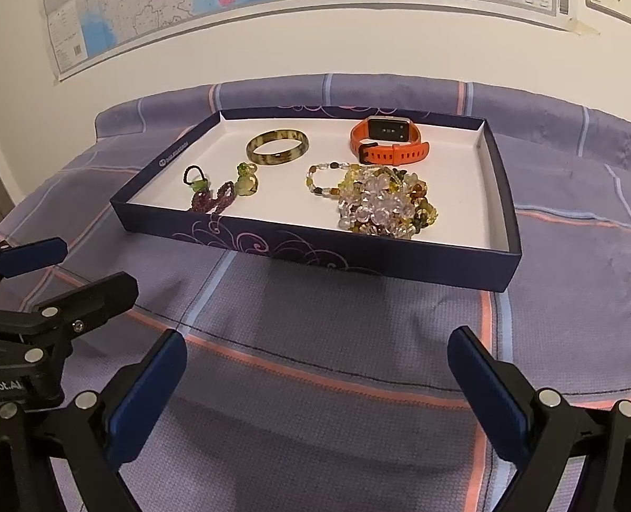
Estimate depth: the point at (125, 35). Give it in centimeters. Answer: Maybe 38.6 centimetres.
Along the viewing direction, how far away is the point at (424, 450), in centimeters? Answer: 11.4 centimetres.
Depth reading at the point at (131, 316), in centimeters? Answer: Somewhere near 18.3 centimetres.
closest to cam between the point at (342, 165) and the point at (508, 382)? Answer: That would be the point at (508, 382).
